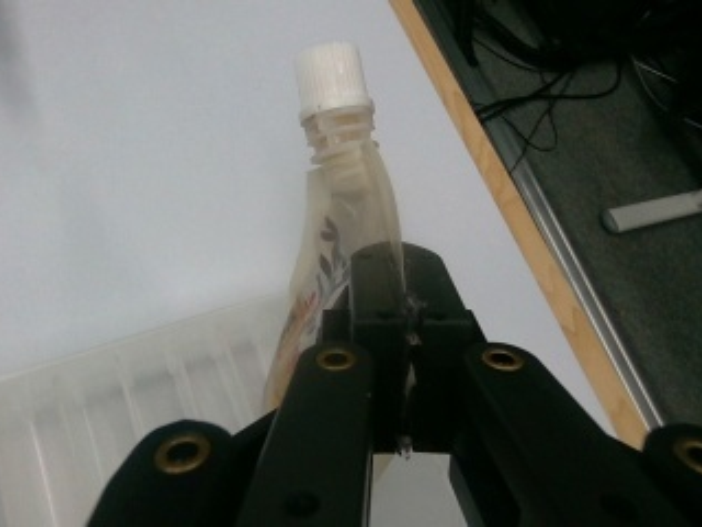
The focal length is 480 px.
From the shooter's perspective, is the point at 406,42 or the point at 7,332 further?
the point at 406,42

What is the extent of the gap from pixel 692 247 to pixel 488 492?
1.679 m

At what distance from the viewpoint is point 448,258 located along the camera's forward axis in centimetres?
36.5

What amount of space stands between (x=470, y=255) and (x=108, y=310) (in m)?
0.256

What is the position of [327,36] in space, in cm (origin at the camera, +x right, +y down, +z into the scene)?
(-2.1, -20.2, 42.2)

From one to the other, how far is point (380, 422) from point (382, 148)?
0.332 metres

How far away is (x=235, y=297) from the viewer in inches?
12.07

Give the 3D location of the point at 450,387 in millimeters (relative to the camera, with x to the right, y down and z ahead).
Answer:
(17, 21, 80)

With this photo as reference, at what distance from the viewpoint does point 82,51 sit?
34.6 centimetres

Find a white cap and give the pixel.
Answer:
[334,75]

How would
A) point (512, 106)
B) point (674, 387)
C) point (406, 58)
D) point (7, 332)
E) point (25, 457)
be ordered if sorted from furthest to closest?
point (512, 106)
point (674, 387)
point (406, 58)
point (7, 332)
point (25, 457)

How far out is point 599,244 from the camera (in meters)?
1.317

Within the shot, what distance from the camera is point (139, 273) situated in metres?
0.295

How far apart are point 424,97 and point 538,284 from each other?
0.622ft

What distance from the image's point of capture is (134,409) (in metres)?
0.262

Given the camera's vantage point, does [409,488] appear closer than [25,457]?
No

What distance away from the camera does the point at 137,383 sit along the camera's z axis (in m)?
0.268

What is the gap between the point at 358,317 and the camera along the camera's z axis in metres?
0.082
